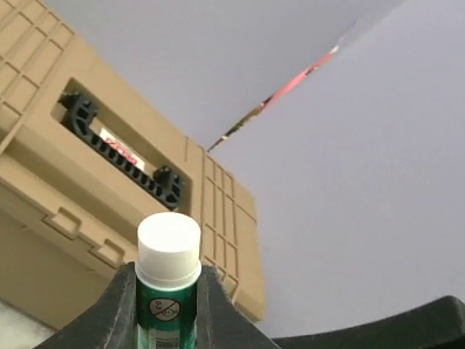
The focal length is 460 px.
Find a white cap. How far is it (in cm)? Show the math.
Position in the image: (169, 265)
Edges: (168, 212), (168, 289)
Size in the image = 289 − 212 = 77 px
Physical size ≈ 2.2 cm
Distance = focal length × physical size ÷ size in the image = 460 × 2.2 ÷ 77 = 13.1 cm
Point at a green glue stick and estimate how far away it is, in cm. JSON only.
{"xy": [169, 237], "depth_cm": 12.6}
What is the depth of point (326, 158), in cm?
88.1
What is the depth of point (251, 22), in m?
0.758
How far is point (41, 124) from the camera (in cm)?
36.7
